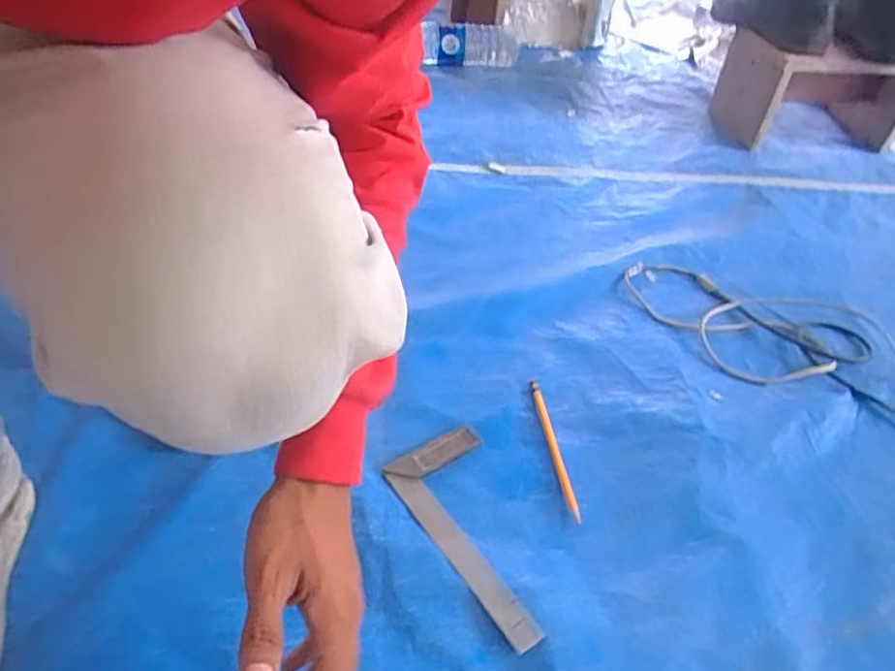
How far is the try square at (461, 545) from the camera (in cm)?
56.2
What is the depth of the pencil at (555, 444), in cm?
63.4
